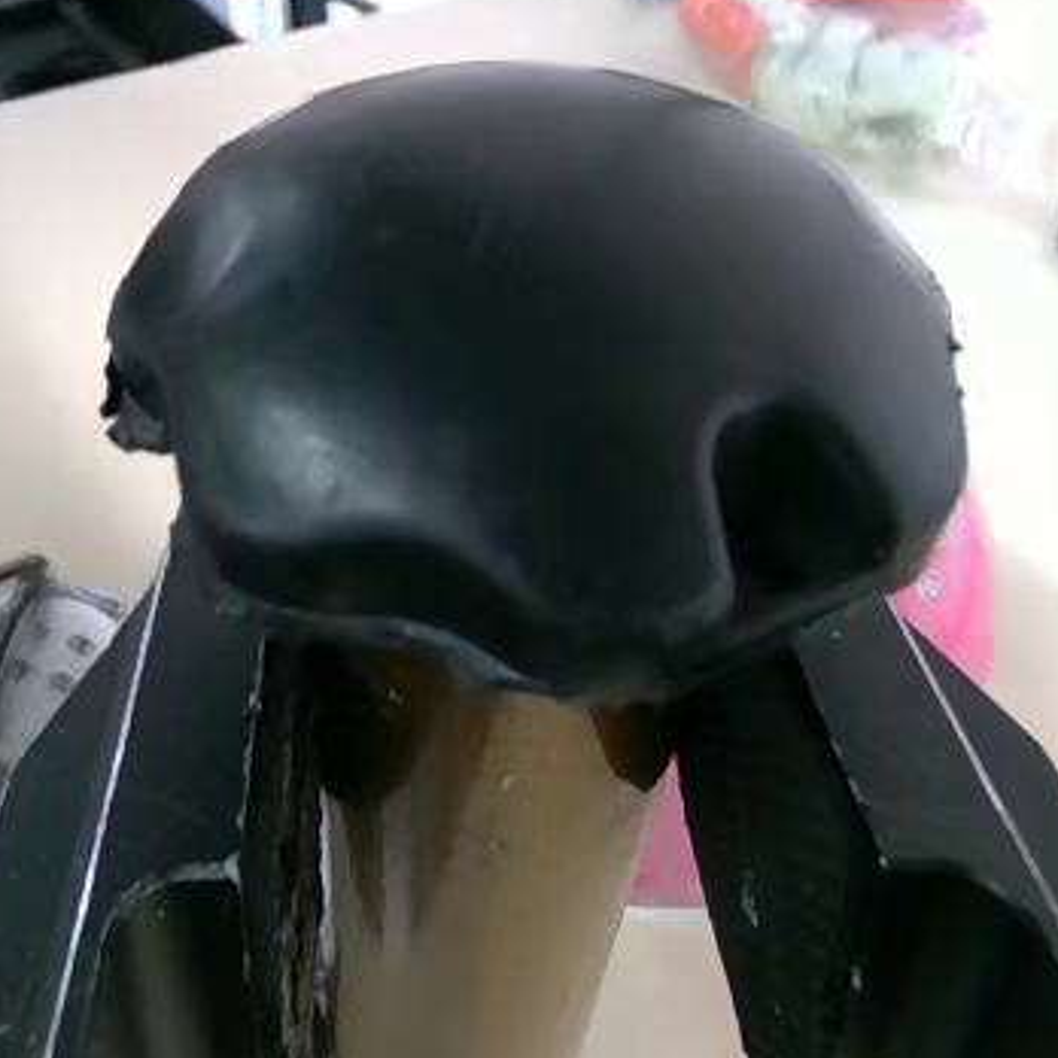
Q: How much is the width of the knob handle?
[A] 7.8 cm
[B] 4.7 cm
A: [B] 4.7 cm
